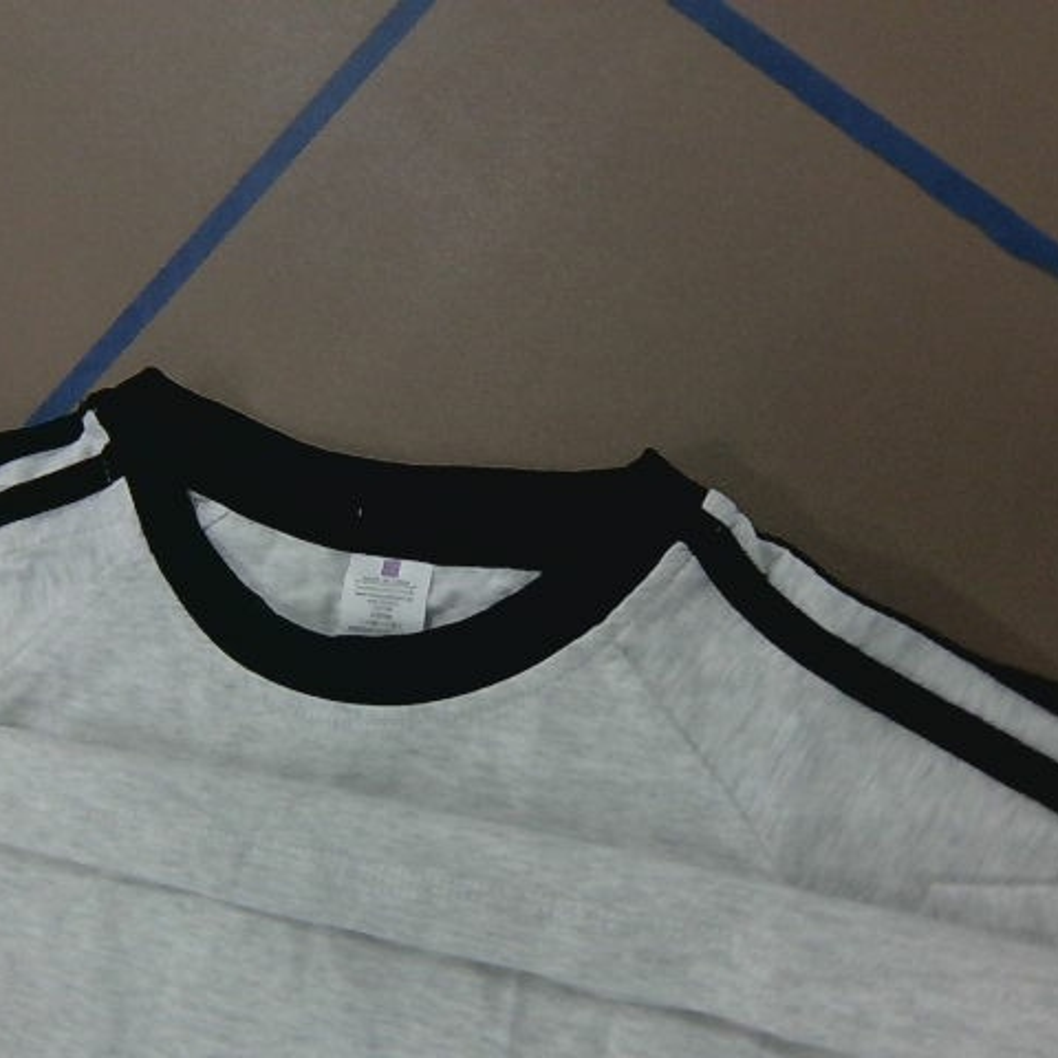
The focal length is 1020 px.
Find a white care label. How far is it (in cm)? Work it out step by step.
Location: (386, 589)
Edge pixels: (343, 591), (424, 603)
Size in the image = sqrt((424 - 343)^2 + (603 - 591)^2) = 82 px
Actual size: about 2.5 cm
Distance from the camera = focal length * actual size / size in the image = 1020 * 2.5 / 82 = 31.1 cm
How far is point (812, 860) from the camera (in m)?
0.262
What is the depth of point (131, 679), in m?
0.312
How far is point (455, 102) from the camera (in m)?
0.321
